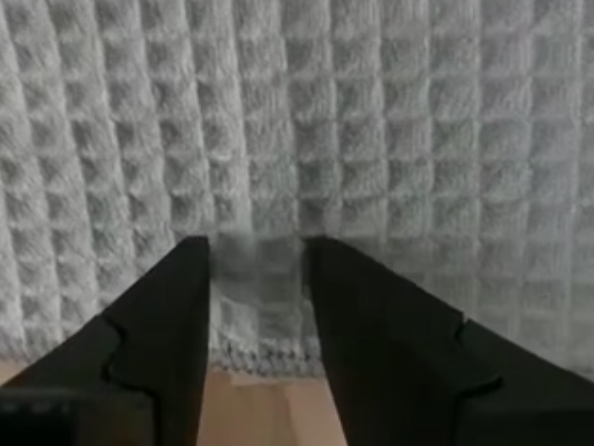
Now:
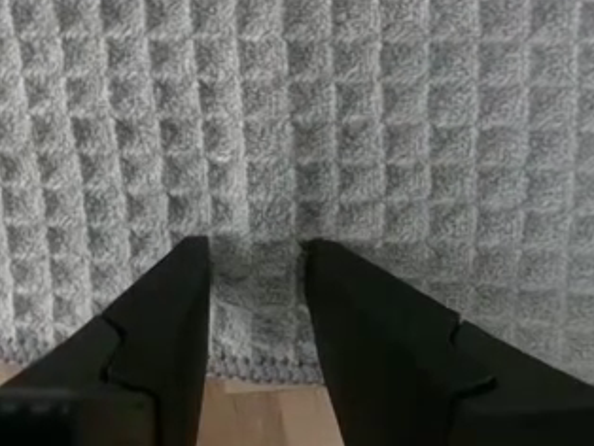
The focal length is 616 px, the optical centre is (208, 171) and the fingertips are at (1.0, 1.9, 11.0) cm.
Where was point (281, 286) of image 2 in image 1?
[287, 283]
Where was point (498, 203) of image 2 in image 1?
[502, 195]
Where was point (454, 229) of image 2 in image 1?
[458, 222]
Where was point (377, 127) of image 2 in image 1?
[378, 122]
